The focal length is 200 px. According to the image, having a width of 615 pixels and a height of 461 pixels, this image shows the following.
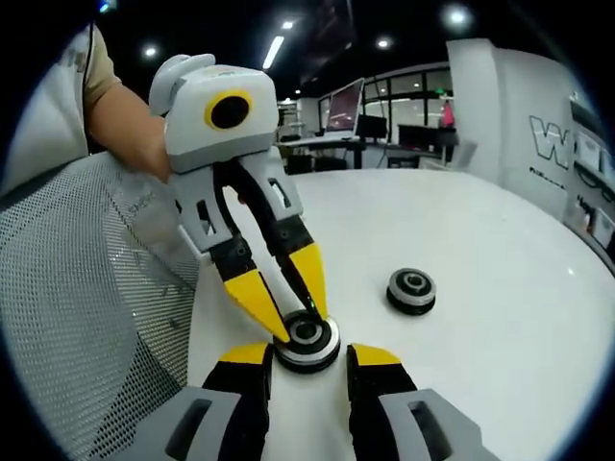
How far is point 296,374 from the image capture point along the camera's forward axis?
0.351ft

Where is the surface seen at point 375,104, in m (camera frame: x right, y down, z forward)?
(1.229, -2.638, 3.022)

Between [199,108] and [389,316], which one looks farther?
[389,316]

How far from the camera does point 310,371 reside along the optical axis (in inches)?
4.08

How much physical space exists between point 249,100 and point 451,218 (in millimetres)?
357

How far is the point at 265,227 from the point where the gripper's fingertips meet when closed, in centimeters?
7.9

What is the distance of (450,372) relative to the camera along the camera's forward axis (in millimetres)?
91

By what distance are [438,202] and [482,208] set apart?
137mm

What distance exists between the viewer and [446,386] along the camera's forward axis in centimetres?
8.3

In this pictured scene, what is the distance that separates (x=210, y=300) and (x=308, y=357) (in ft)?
0.353

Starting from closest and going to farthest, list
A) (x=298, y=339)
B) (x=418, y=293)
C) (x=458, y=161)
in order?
(x=298, y=339) → (x=418, y=293) → (x=458, y=161)

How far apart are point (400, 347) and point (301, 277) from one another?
8.5 centimetres

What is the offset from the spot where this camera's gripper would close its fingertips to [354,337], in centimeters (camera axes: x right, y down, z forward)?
(2.7, 0.3, 0.4)

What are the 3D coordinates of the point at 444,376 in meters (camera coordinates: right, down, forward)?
(0.088, 0.087, 0.090)

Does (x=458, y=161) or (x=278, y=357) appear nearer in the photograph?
(x=278, y=357)

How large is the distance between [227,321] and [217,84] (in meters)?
0.158

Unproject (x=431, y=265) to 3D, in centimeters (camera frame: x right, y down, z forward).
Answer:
(13.2, 2.3, 19.1)

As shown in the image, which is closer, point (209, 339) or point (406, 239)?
point (209, 339)

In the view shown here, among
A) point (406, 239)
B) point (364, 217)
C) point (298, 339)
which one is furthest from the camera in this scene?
point (364, 217)

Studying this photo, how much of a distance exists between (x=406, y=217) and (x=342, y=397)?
27.9 centimetres

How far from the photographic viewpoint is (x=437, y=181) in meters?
0.554

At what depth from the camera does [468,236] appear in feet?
0.793

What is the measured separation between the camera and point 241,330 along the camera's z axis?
0.135m

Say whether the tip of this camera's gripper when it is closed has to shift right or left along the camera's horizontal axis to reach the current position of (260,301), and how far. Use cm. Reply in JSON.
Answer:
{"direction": "left", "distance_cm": 3.1}

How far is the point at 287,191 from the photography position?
0.131 m

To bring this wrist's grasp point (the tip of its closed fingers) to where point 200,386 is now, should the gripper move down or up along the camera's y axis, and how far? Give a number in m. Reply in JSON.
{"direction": "down", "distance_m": 0.029}

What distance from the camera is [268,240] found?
0.128m
